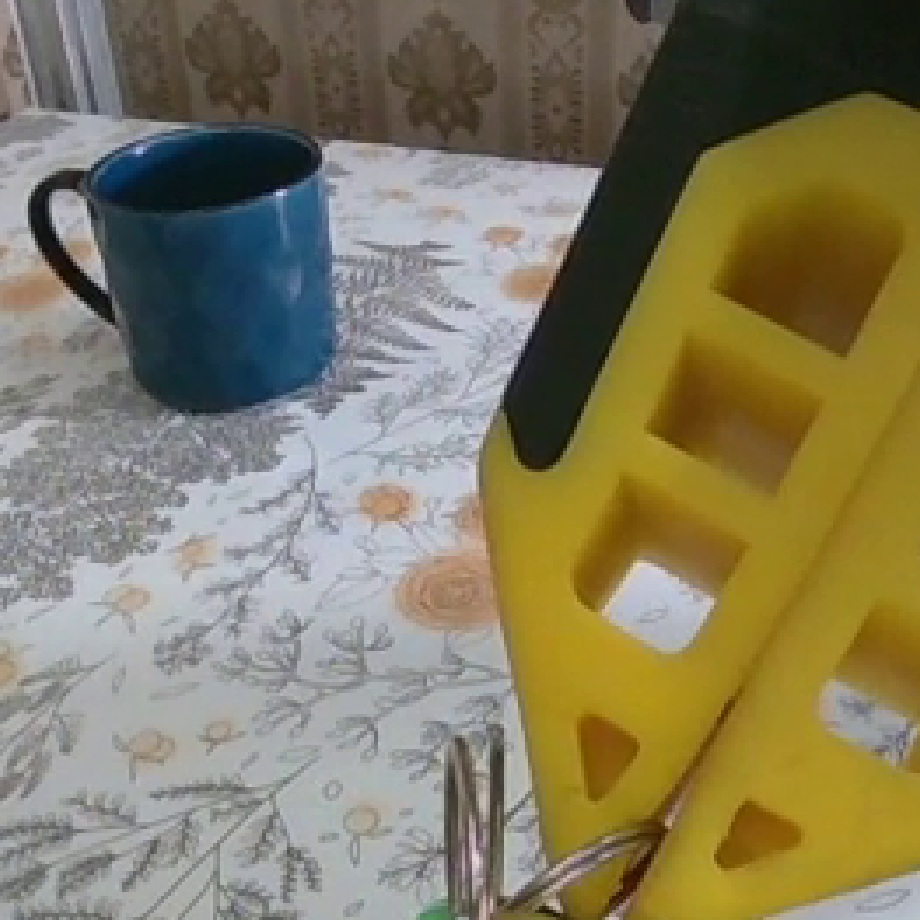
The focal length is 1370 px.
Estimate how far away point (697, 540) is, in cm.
10.3
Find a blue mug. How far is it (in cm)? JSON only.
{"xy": [211, 222], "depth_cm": 47.5}
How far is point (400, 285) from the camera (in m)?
0.612
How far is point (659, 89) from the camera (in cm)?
9.8
